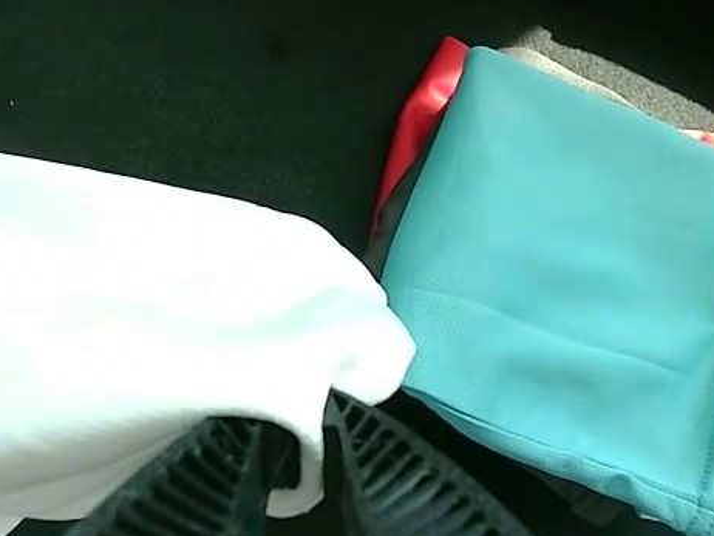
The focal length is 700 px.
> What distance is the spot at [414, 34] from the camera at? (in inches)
about 13.0 inches
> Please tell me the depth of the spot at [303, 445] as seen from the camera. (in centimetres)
about 12.3 centimetres
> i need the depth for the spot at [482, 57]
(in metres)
about 0.271 metres
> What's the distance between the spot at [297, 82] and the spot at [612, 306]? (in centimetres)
about 15.9 centimetres
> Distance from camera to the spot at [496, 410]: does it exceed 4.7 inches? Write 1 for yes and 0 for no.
1
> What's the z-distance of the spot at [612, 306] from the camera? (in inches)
about 10.0 inches
